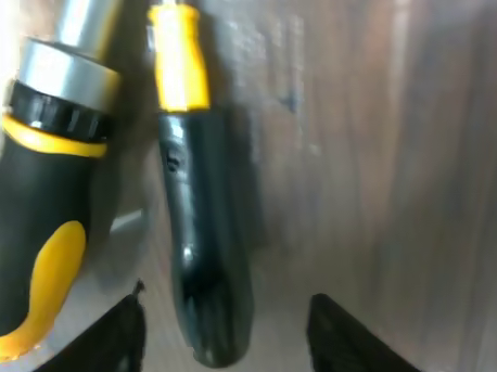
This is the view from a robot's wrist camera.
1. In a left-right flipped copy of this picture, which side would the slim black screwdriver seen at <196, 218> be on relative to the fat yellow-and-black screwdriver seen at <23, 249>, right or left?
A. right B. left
B.
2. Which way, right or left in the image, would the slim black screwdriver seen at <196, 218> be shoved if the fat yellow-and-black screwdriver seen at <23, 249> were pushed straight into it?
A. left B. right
B.
